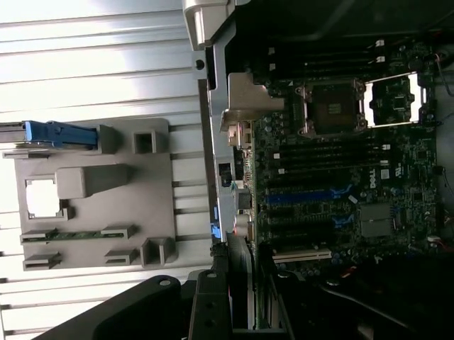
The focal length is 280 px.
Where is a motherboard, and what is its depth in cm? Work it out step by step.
Pixel: (339, 163)
Edges: (331, 77), (361, 260)
Apparent span = √((361 - 331)² + (260 - 77)²) = 185 px
Actual span ≈ 25.9 cm
Distance = focal length × actual span / apparent span = 280 × 25.9 / 185 = 39.2 cm
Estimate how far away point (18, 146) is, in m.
0.251
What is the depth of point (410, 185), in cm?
38.8
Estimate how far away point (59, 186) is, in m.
0.254
